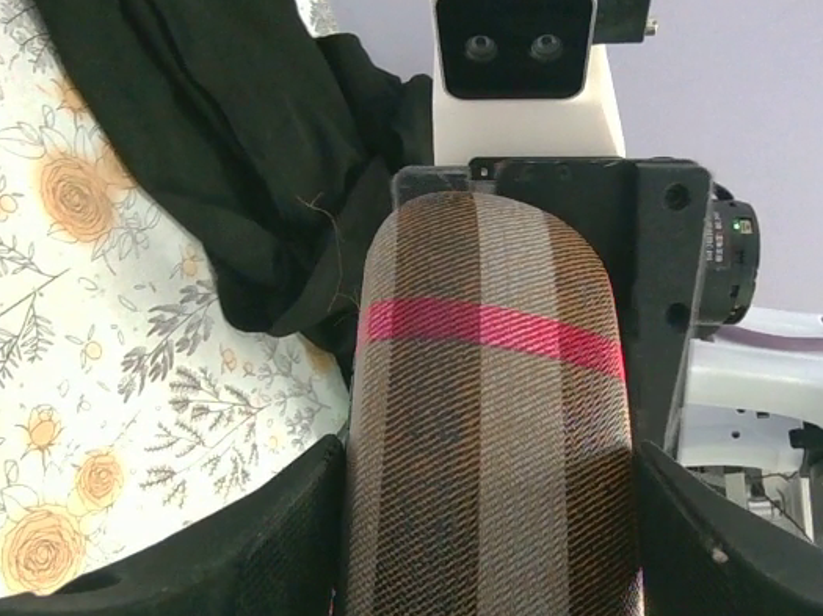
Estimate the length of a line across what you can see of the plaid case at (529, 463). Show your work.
Physical size ≈ 5.5 cm
Edge pixels: (350, 463), (630, 463)
Apparent size = 630 − 350 = 280 px
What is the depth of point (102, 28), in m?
0.35
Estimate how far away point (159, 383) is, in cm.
37.3
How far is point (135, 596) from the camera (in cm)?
6.5
